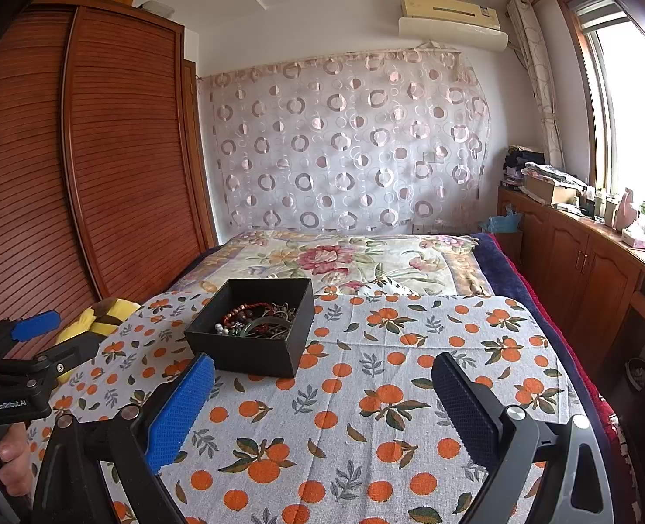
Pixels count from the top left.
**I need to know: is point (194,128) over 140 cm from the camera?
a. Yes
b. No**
a. Yes

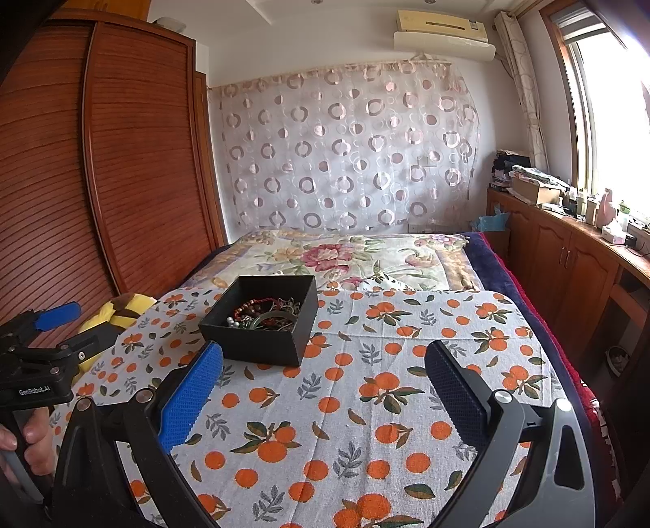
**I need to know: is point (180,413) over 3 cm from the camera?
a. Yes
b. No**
a. Yes

